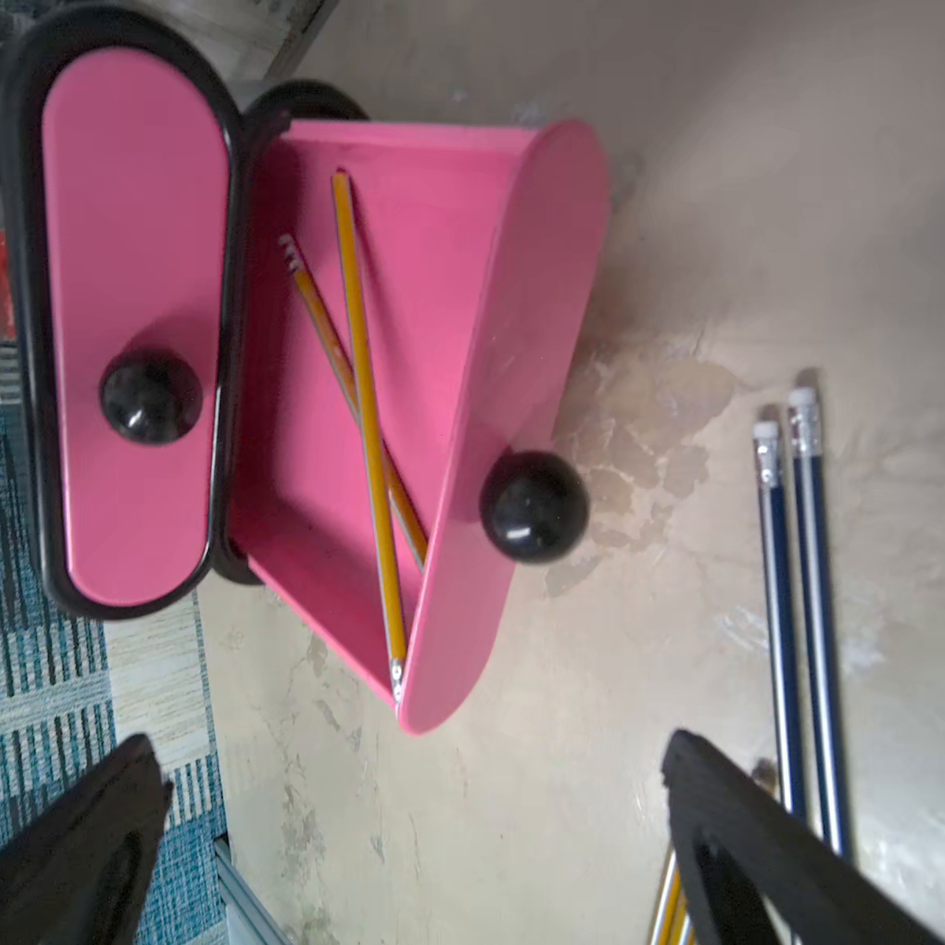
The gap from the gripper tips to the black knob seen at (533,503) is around 76 mm.
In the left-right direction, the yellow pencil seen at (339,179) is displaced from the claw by 31 mm left.
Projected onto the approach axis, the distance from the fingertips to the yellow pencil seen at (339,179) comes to 173 mm.
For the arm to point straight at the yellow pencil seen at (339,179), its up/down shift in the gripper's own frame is 89 mm up.
